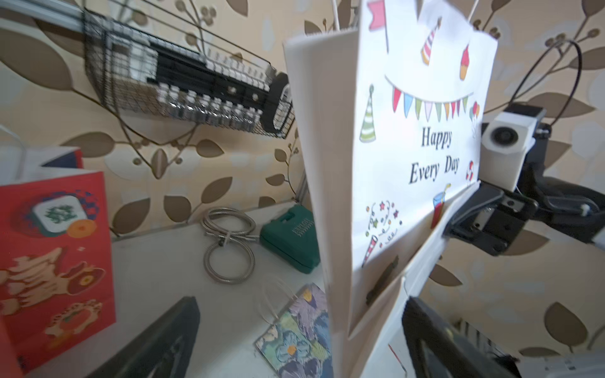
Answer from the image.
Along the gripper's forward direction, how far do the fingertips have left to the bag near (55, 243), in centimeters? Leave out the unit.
13.5
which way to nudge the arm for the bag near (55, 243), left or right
left
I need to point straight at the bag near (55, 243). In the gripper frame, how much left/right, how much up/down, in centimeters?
left: 29.4, then down: 8.0
